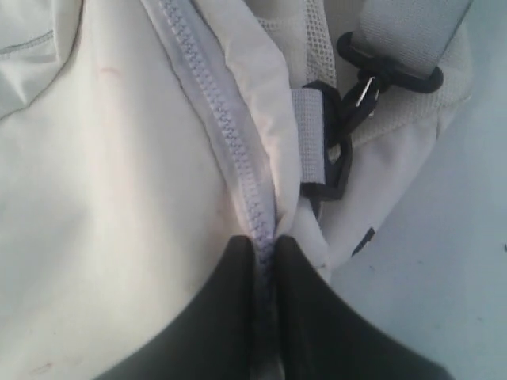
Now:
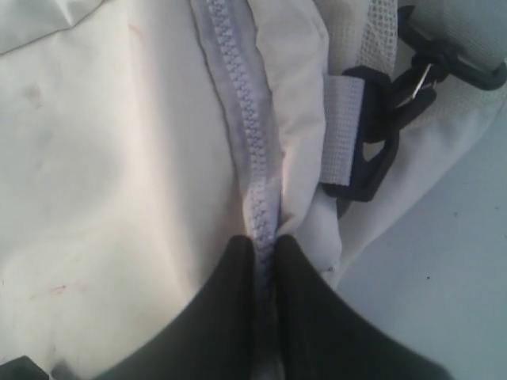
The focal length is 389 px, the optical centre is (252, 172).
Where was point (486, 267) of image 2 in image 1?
out of view
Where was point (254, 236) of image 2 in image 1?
moved
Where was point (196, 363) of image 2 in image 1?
on the gripper
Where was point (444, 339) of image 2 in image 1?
out of view
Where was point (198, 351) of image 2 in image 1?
on the gripper
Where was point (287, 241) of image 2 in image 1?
on the gripper
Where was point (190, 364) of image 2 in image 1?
on the gripper
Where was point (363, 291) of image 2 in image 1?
out of view
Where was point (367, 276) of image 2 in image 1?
out of view
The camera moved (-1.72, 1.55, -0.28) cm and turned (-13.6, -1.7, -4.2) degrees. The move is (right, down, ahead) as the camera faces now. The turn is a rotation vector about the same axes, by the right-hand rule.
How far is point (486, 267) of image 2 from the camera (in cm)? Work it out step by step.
Same point in image 1: out of view, so can't triangulate
Depth: about 21.7 cm
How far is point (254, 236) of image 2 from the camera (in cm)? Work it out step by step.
Same point in image 1: it moved, so can't triangulate
Depth: about 11.5 cm
